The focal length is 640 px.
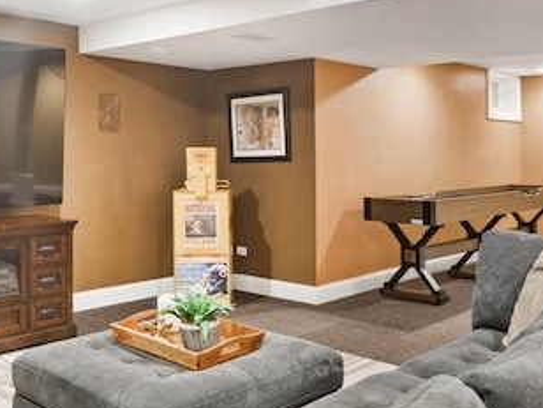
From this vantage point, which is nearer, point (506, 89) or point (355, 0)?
point (355, 0)

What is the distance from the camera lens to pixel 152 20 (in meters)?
4.53

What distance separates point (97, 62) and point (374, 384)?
395 centimetres

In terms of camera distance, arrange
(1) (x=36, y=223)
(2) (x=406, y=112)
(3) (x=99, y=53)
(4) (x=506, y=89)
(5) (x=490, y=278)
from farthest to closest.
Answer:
(4) (x=506, y=89) → (2) (x=406, y=112) → (3) (x=99, y=53) → (1) (x=36, y=223) → (5) (x=490, y=278)

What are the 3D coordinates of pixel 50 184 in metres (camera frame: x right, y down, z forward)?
(-1.66, -0.16, 4.89)

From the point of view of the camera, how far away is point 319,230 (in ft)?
17.9

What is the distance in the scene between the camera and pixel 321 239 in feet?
18.0

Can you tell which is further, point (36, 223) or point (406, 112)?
point (406, 112)

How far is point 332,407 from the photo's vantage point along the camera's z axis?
78.4 inches

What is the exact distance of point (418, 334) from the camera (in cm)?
453

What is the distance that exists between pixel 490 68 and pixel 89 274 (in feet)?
17.0

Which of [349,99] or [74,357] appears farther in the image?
[349,99]

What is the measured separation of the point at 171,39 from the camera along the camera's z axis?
178 inches

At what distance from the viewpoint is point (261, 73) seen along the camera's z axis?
5.72 m

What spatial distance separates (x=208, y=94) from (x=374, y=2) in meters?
3.00

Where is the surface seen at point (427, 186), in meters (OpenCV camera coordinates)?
(1.65, -0.19, 6.74)

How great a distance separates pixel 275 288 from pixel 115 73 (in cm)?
232

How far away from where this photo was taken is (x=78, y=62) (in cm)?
515

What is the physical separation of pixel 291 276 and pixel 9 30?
2.99m

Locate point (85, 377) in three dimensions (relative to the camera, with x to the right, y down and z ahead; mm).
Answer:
(-649, 598, 2332)

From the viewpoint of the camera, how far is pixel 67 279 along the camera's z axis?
4496 mm

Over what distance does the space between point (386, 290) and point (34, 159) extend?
3.12 metres

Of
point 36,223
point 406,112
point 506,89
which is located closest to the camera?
point 36,223
